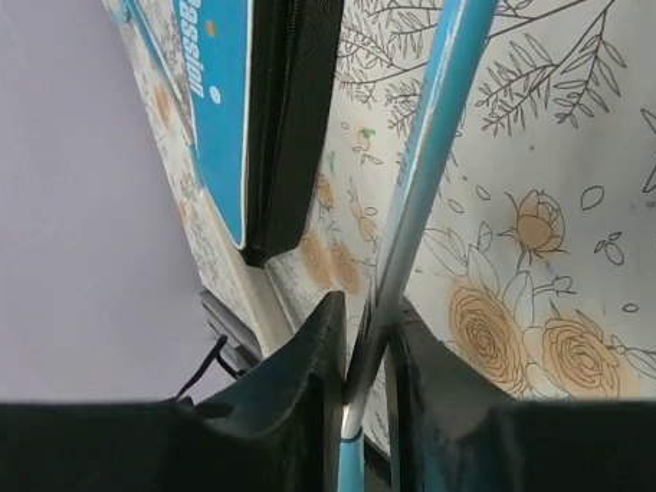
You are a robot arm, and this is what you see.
**i need the depth for the point at (512, 331)
Tell me briefly.**
Estimated at 17.1 centimeters.

**Please tell me the depth of the point at (302, 94) as seen from the camera. Answer in a sentence.**
I'd say 24.2 centimeters.

**Could you check which is nearer to the camera, the point at (587, 251) or the point at (219, 130)? Answer in a sentence.**
The nearer one is the point at (587, 251).

**the point at (242, 415) further from lens than the point at (571, 345)**
No

**What distance is the point at (371, 461) from the camera at? Tell me briefly.**
35.6 centimeters, roughly.

**The point at (371, 461) is how far from the point at (242, 415)? Tell me briefly.**
Close to 30.6 centimeters.

